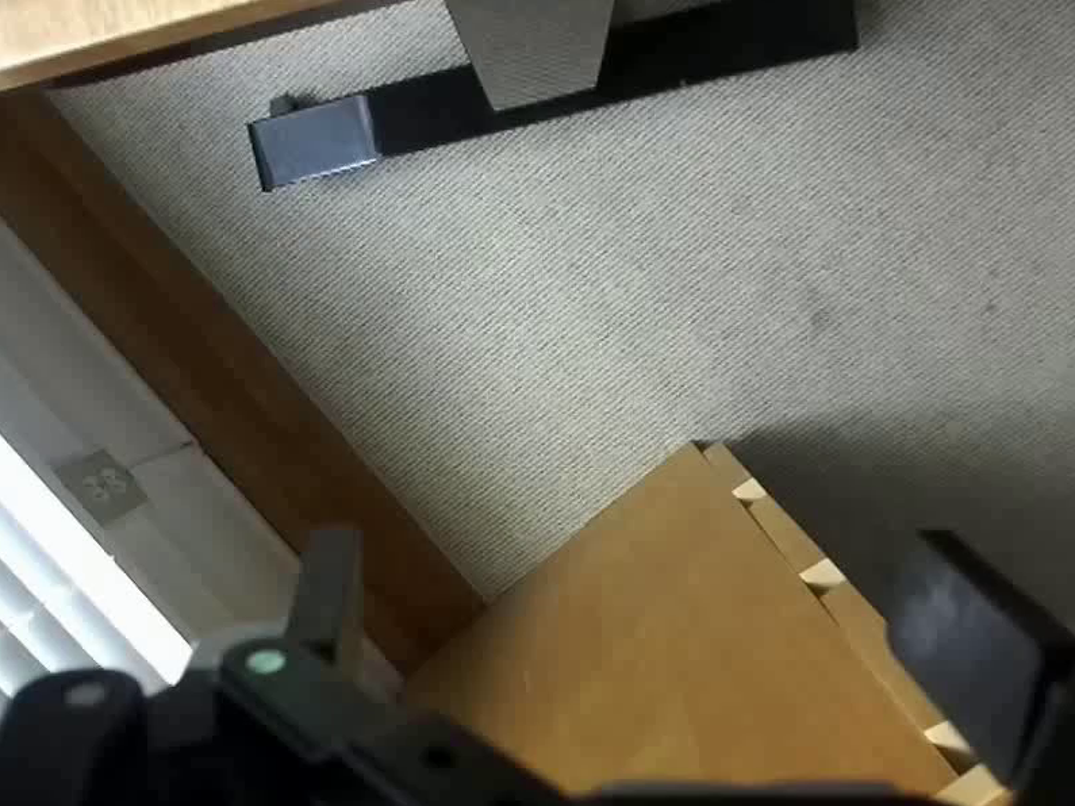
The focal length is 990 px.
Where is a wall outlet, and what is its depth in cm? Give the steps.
Position in the image: (99, 486)
Edge pixels: (77, 456), (125, 515)
Apparent size = sqrt((125 - 77)^2 + (515 - 456)^2) = 76 px
Actual size: about 7.4 cm
Distance from the camera = focal length * actual size / apparent size = 990 * 7.4 / 76 = 96.4 cm
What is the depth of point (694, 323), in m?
1.155
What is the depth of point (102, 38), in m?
0.524
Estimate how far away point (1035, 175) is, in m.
1.072
